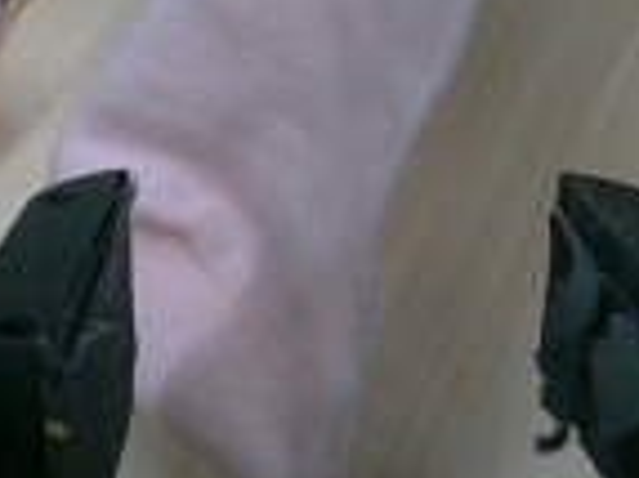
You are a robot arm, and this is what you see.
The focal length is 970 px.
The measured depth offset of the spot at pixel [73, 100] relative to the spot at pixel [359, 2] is 4 centimetres.
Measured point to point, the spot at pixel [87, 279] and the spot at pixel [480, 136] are 11 centimetres apart.
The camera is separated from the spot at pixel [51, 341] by 7 centimetres.
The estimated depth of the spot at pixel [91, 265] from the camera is 8 centimetres.
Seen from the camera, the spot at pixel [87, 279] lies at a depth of 8 centimetres.
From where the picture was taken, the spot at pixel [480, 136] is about 17 centimetres away.
